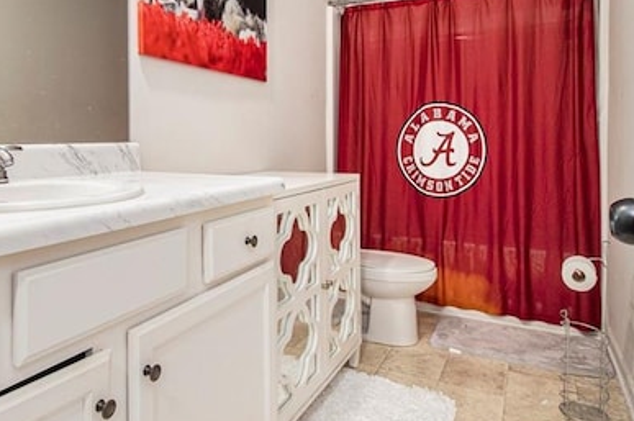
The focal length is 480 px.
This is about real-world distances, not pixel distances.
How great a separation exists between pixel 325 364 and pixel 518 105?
5.44 ft

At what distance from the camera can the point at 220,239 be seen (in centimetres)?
104

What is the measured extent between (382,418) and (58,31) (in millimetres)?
1642

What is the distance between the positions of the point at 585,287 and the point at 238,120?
1.55 meters

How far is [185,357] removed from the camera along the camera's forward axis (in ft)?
3.15

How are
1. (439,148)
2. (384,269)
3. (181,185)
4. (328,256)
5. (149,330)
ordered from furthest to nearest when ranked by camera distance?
1. (439,148)
2. (384,269)
3. (328,256)
4. (181,185)
5. (149,330)

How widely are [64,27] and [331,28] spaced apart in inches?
73.2

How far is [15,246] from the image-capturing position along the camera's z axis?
56 cm

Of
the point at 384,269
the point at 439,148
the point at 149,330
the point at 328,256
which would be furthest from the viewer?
the point at 439,148

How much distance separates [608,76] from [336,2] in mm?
1409

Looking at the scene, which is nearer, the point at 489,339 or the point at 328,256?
the point at 328,256

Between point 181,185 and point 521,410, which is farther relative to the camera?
point 521,410

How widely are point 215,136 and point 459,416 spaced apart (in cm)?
135

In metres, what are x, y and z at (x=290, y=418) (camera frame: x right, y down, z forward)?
(-0.10, 0.65, 1.60)

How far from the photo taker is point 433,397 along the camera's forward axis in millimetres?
1977

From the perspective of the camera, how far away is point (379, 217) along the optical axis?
2870 mm

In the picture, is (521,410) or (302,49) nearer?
(521,410)

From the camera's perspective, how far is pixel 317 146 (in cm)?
284

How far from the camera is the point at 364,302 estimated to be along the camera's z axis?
2623mm

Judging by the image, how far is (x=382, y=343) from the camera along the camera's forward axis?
246 cm

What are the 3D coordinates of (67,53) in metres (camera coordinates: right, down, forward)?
(-0.71, -0.45, 1.24)

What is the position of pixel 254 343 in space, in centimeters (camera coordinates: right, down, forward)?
(-16, 32, 122)

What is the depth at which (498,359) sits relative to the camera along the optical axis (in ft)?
7.78
